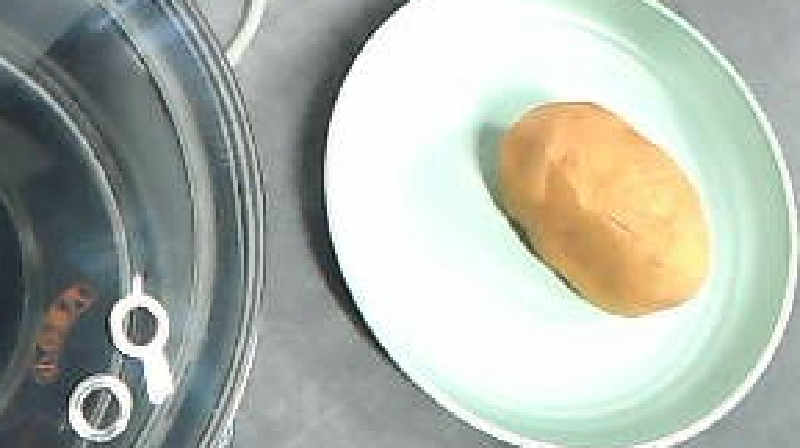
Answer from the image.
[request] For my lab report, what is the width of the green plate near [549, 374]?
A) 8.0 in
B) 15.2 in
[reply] A)
